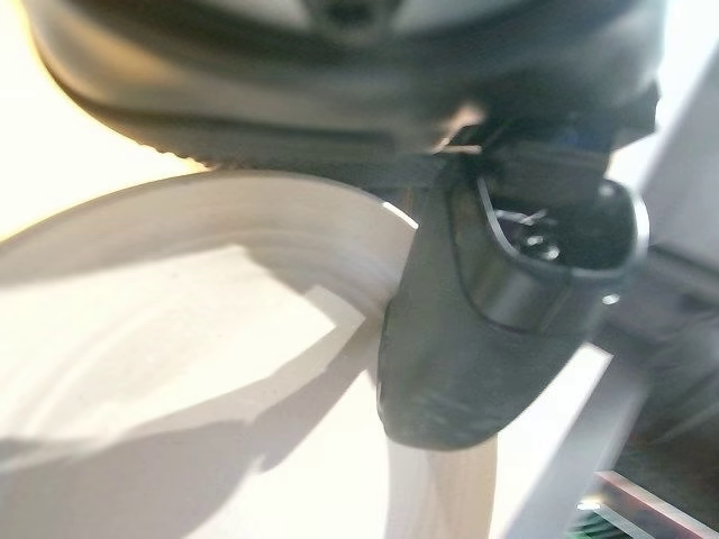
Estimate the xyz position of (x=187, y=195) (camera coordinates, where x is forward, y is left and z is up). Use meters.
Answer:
(0.079, 0.044, 0.020)

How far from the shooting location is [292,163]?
7.8 cm

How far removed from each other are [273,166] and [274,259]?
29 mm

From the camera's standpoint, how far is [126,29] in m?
0.05

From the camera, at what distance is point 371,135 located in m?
0.07

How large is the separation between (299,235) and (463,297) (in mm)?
54

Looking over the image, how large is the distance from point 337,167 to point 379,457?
99mm

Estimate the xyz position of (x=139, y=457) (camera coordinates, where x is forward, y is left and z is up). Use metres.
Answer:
(0.113, 0.077, -0.057)

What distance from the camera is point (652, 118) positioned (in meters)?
0.06

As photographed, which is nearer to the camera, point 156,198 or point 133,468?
point 156,198

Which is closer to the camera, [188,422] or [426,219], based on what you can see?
[426,219]

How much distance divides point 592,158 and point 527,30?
0.02m

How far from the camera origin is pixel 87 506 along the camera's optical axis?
0.10m

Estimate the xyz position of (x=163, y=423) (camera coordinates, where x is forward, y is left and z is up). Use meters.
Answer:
(0.120, 0.074, -0.049)

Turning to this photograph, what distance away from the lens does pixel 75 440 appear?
0.10 meters

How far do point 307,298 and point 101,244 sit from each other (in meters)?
0.06

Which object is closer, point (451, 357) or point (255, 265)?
point (451, 357)

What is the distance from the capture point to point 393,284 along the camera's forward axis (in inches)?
4.31

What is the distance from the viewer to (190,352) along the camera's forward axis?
0.11 meters

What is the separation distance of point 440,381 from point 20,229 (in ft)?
0.34

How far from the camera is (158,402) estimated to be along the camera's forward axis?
4.62 inches
